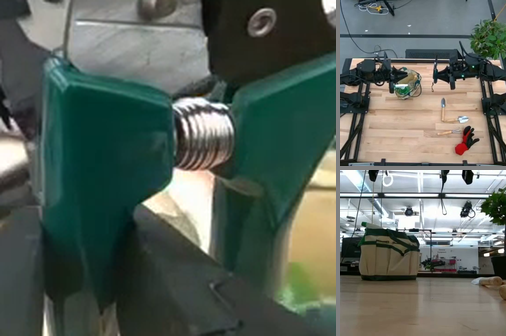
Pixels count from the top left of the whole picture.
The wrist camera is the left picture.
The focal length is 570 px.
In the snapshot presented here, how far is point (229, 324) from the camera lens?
2.67 inches

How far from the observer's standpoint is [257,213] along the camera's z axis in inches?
4.32

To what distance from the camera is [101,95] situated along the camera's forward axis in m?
0.083

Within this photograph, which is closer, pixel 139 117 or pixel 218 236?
pixel 139 117

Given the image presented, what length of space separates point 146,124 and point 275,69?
2.3cm

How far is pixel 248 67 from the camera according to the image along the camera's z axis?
93 millimetres

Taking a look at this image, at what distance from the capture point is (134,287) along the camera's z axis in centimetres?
8.5

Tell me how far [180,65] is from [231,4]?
1.1 centimetres

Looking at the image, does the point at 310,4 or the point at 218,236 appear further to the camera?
the point at 218,236

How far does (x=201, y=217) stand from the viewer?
39.5cm

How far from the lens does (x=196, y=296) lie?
73 mm

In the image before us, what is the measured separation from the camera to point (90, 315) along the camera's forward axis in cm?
10.3

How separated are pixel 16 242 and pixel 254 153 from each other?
4.2cm

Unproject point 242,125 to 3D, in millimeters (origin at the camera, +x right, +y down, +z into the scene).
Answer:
(11, -7, 97)

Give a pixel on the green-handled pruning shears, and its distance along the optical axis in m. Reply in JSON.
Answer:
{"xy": [201, 76], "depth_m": 0.090}

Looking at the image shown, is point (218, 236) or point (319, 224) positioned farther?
point (319, 224)

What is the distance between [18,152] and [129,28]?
724 millimetres

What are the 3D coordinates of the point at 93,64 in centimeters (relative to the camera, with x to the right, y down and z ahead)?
(-1.1, -1.5, 8.4)
